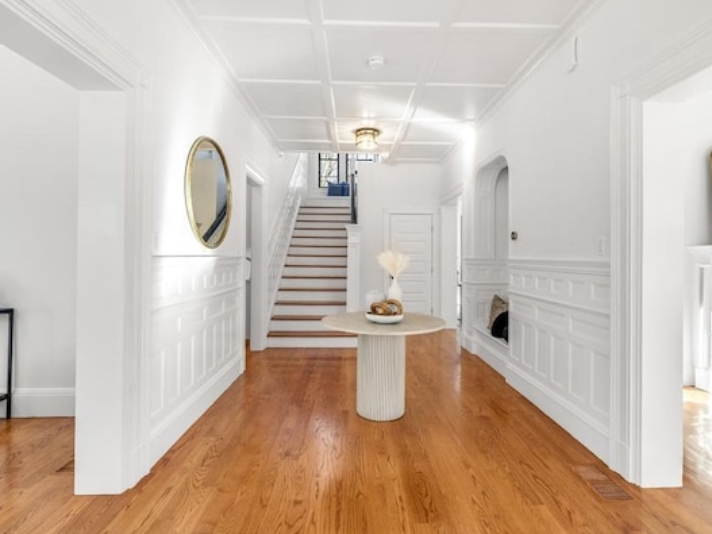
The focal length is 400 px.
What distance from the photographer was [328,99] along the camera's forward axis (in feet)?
12.7

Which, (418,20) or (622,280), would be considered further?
(418,20)

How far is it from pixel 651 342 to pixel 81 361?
2.94m

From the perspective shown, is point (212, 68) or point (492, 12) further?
point (212, 68)

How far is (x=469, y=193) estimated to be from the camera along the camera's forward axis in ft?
16.5

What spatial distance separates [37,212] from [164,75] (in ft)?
5.03

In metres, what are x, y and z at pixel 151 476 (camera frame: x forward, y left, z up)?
(2.26, 1.11, -1.14)

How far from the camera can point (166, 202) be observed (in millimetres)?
2551

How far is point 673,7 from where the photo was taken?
1810 millimetres

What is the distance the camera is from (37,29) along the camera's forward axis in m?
1.60

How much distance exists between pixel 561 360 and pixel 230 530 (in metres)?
2.37

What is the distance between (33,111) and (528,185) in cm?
392

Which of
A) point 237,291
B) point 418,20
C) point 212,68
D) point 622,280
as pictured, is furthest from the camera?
point 237,291

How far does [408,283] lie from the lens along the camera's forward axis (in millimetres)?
6925

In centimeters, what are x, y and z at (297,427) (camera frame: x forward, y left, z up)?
(287, 40, -113)

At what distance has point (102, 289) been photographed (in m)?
2.10

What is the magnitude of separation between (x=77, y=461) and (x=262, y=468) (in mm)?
915

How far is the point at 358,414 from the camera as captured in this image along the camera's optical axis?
3.09 metres

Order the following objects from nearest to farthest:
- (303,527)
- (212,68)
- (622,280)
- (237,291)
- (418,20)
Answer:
(303,527), (622,280), (418,20), (212,68), (237,291)

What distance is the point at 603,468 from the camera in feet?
7.43

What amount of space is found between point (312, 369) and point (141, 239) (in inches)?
100

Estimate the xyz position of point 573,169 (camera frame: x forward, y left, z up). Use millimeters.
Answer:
(2697, -1493, 667)
